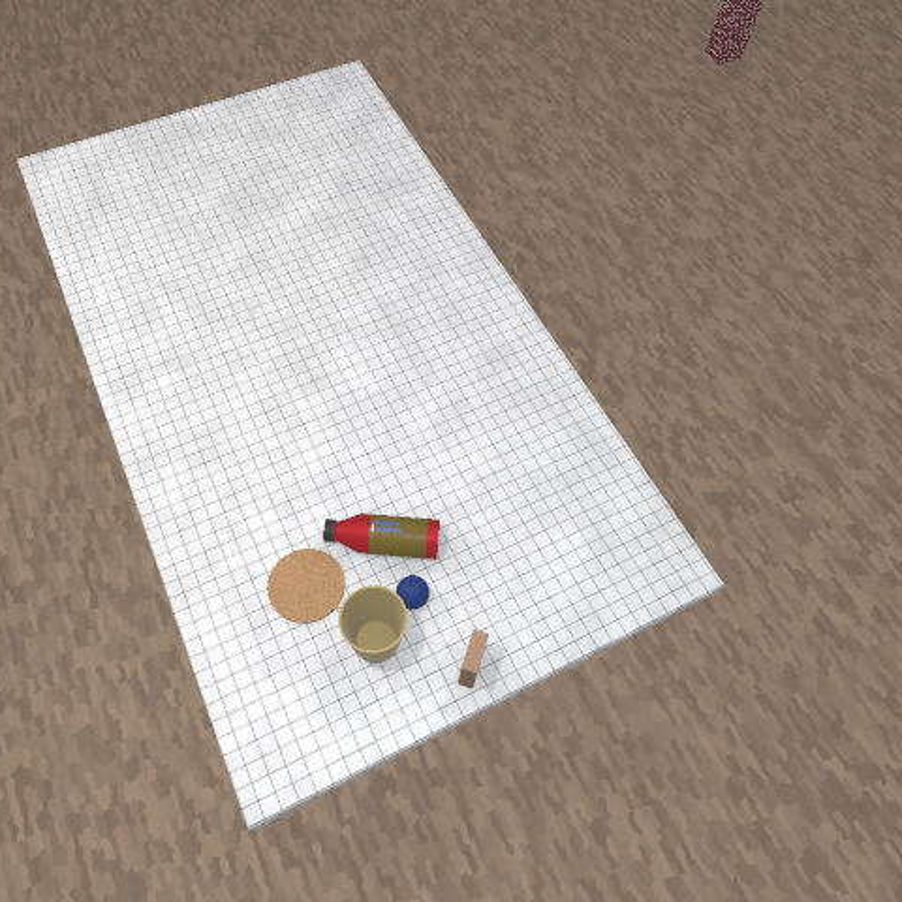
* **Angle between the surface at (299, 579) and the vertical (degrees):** 90
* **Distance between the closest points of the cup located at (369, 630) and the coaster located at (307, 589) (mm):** 39
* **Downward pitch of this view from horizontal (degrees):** 61
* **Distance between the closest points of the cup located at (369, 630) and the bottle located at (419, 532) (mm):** 74
